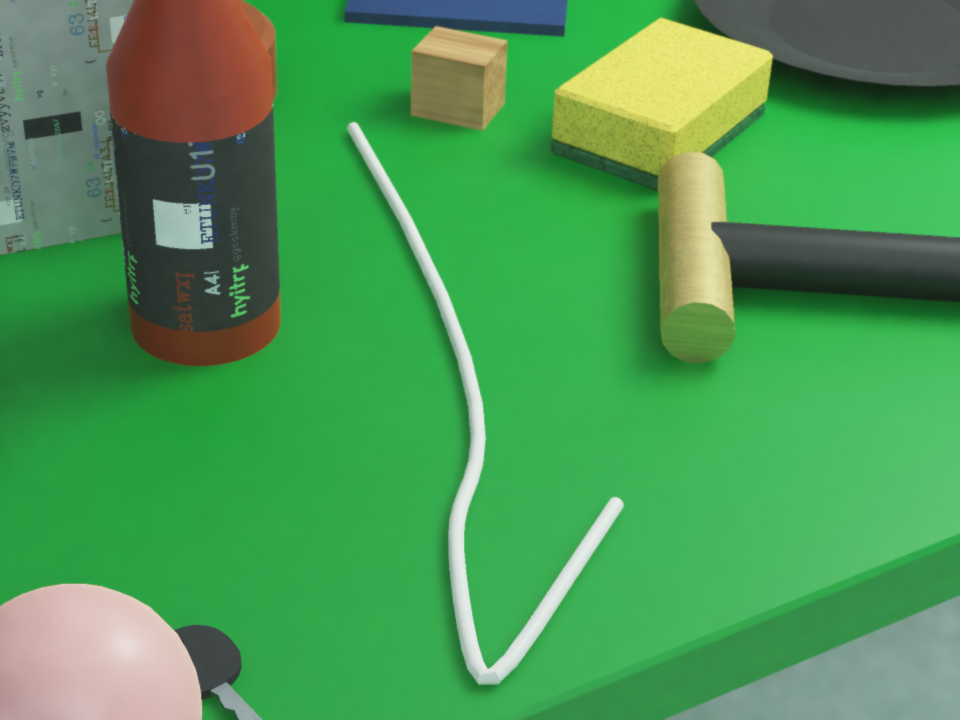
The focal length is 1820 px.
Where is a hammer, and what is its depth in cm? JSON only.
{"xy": [772, 260], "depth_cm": 68.6}
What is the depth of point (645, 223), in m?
0.741
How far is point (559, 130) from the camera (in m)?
0.776
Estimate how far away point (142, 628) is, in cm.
45.8
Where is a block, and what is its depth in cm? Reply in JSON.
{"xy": [458, 78], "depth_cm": 79.0}
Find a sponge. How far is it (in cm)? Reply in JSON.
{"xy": [660, 101], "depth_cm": 76.1}
